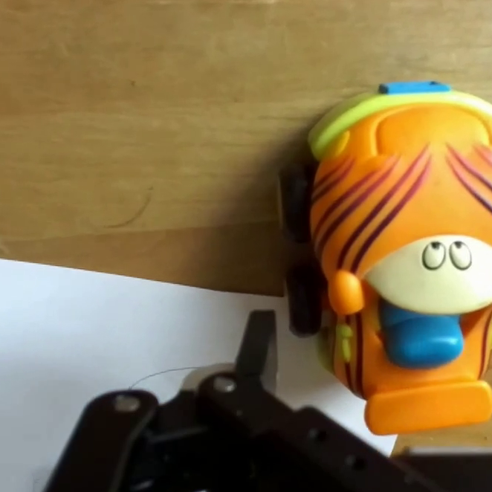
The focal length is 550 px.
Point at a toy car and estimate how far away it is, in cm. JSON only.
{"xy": [411, 208], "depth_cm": 15.9}
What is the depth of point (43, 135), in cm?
19.5
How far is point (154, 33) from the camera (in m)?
0.184
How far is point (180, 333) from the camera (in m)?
0.240
